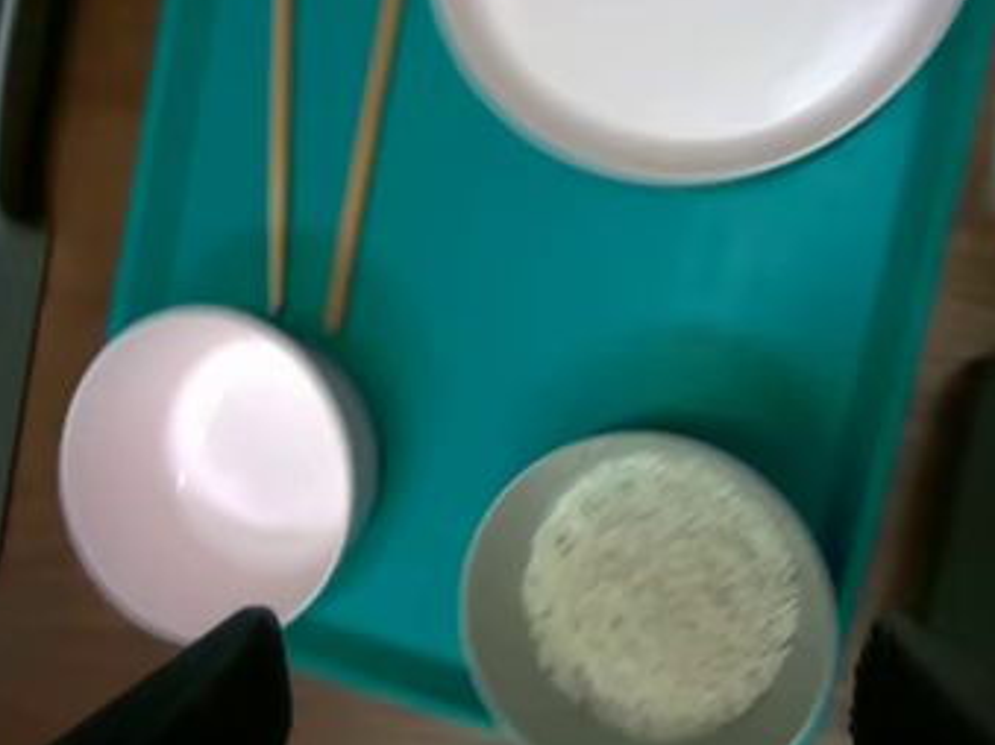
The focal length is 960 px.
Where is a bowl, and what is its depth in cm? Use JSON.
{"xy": [218, 464], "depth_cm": 37.1}
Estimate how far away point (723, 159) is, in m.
0.320
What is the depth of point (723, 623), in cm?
32.5
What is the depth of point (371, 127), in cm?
36.2
